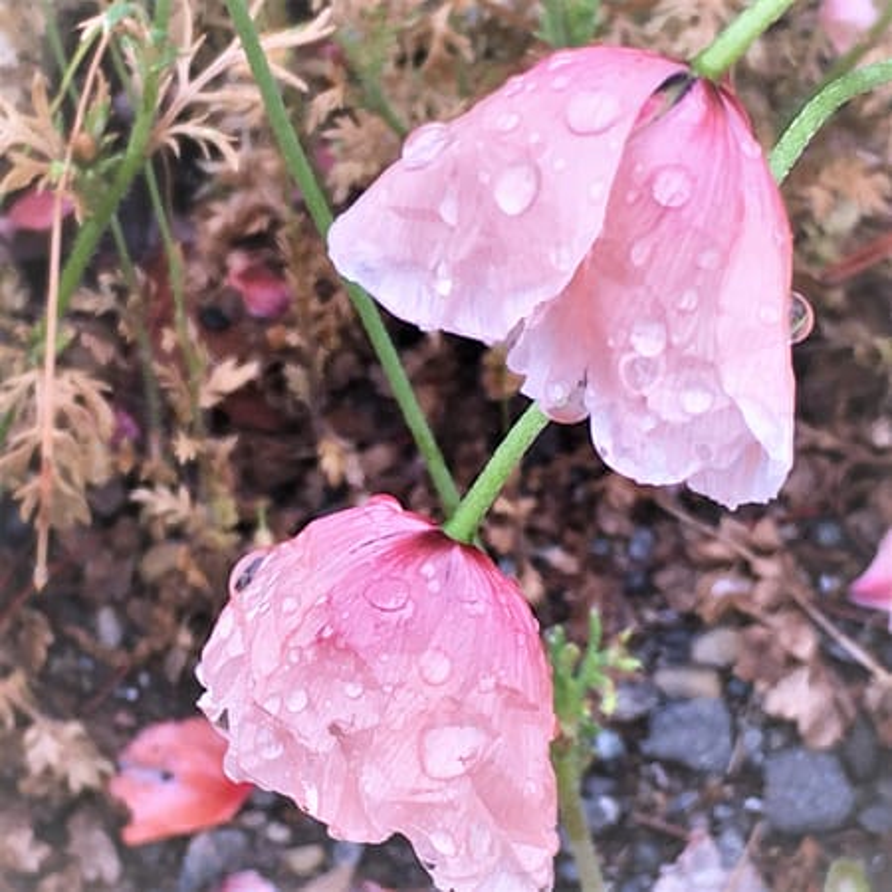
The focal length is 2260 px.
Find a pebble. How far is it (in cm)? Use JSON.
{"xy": [805, 791], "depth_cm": 41.5}
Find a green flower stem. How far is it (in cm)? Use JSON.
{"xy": [496, 474], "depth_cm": 24.5}
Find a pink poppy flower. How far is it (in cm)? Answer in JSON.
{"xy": [603, 262], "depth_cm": 22.2}
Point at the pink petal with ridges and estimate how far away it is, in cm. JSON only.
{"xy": [500, 195], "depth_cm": 21.7}
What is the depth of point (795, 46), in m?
0.43
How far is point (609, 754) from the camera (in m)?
0.42
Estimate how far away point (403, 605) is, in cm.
24.5
